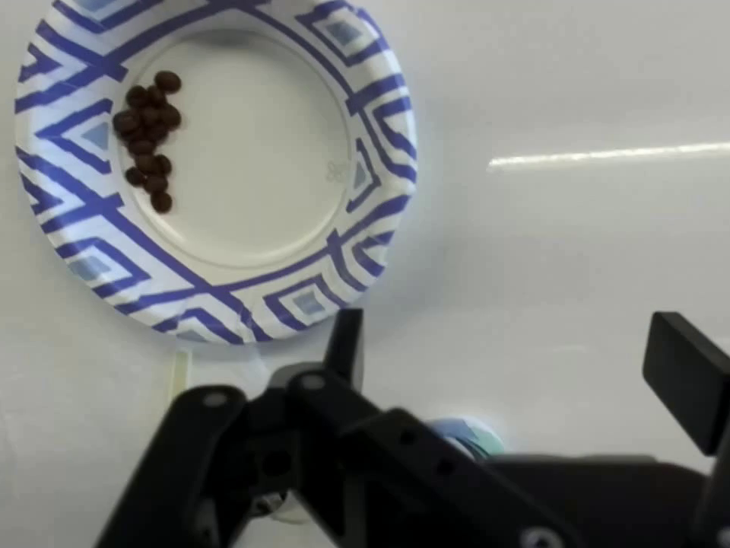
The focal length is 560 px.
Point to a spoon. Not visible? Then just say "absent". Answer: absent
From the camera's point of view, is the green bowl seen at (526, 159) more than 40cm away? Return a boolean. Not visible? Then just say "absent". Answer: absent
